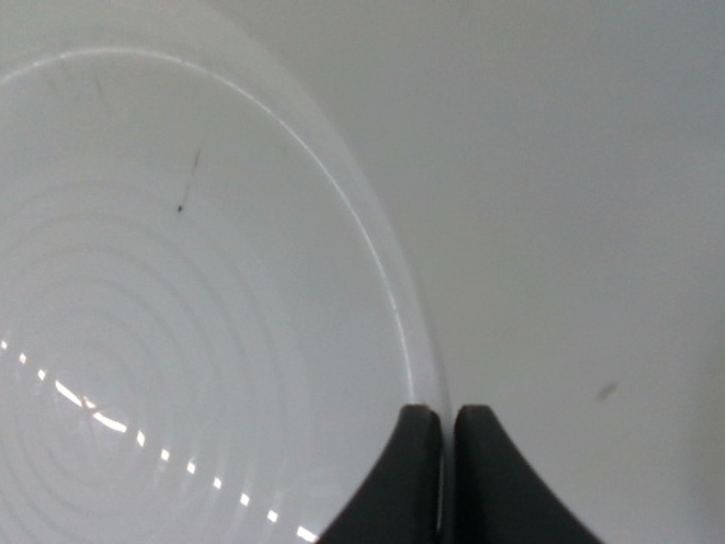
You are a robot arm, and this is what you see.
Seen from the camera, the spot at <449, 448> lies at a depth of 5 inches.
The depth of the spot at <505, 206> is 9 inches.
Comparing the spot at <86, 94> with the spot at <512, 236>, the object at greater depth is the spot at <512, 236>.
Between the spot at <256, 484> and the spot at <677, 153>, the one closer to the camera is the spot at <256, 484>.
